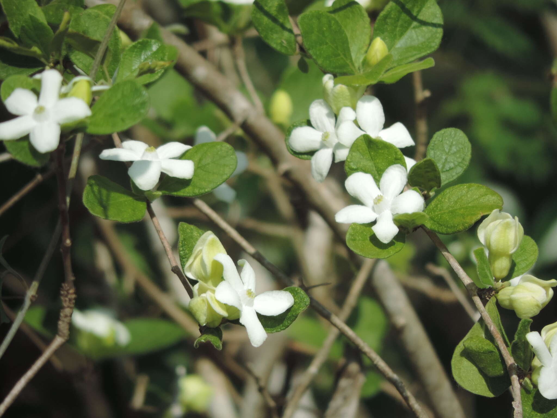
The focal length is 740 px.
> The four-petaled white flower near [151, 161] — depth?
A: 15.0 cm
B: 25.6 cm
B: 25.6 cm
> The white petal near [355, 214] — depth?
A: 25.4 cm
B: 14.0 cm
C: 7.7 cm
A: 25.4 cm
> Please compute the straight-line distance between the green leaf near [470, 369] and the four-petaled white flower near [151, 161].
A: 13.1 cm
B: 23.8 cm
A: 13.1 cm
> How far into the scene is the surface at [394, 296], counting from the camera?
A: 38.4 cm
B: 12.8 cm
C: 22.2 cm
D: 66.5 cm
A: 38.4 cm
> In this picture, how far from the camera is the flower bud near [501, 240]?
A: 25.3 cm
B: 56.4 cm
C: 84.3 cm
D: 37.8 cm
A: 25.3 cm
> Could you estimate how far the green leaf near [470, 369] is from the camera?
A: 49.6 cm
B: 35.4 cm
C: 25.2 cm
C: 25.2 cm
